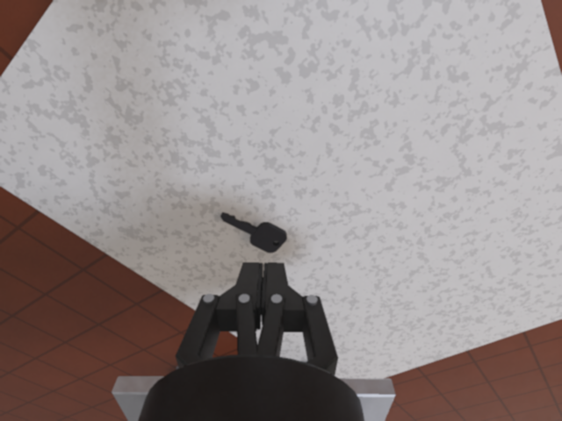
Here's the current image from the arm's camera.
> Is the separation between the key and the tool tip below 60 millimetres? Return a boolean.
true
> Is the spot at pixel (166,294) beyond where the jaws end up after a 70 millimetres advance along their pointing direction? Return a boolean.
false
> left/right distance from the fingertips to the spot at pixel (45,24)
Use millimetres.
85 millimetres to the left
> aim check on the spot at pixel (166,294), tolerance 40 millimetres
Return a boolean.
false
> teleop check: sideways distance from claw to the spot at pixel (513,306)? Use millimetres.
177 millimetres to the right
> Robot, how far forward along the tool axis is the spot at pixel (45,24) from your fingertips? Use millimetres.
31 millimetres
